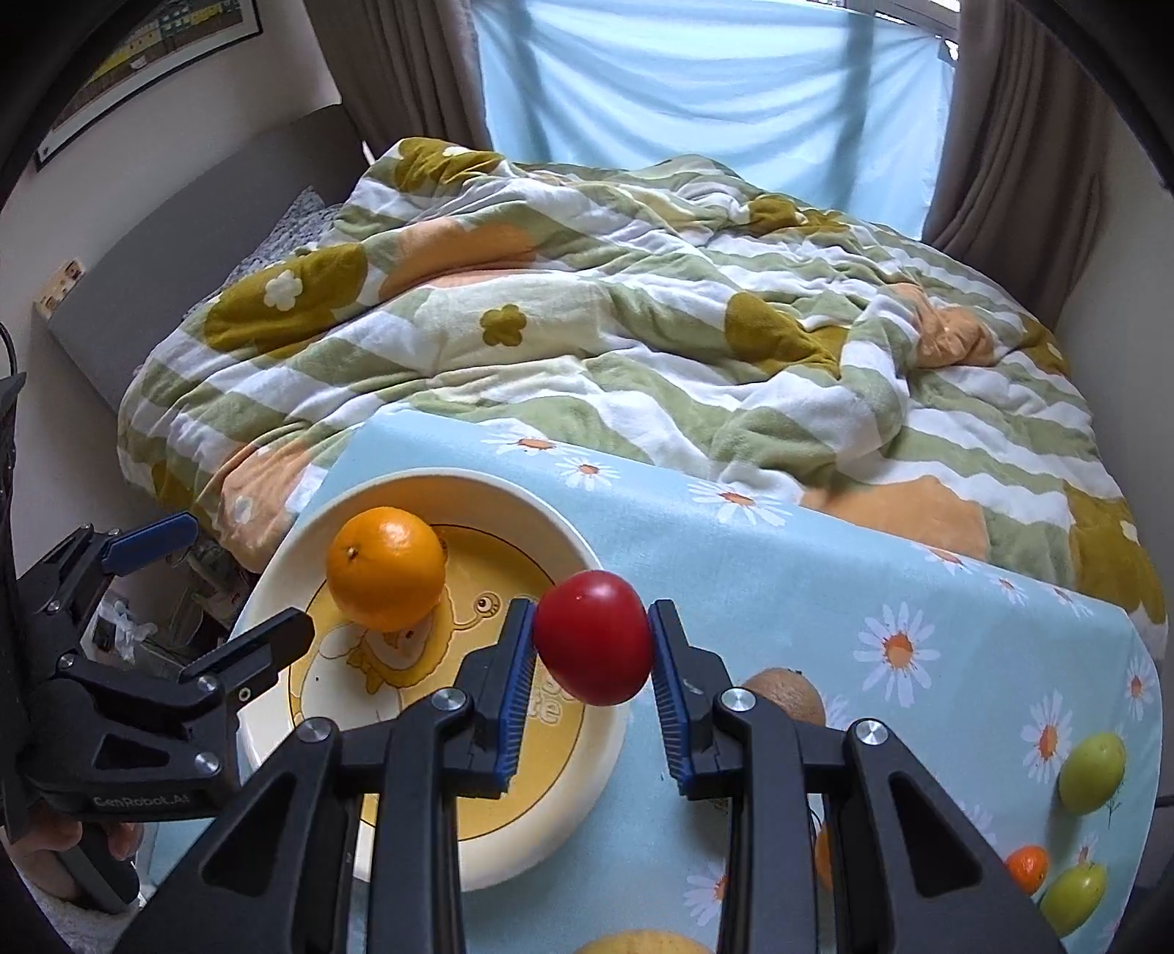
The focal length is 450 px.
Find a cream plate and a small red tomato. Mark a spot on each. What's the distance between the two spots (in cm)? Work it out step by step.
Cream plate: at (507, 544), depth ≈ 22.2 cm
Small red tomato: at (593, 637), depth ≈ 10.1 cm
Gap in the image plane ≈ 4.2 cm
Depth gap = 22.2 − 10.1 = 12.1 cm
Straight-line distance = √(gap in the image plane² + depth gap²) = √(4.2² + 12.1²) = 12.8 cm
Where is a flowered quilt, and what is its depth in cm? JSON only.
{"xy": [679, 316], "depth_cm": 54.7}
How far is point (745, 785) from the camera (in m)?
0.054
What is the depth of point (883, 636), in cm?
18.6
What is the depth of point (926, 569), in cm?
20.2
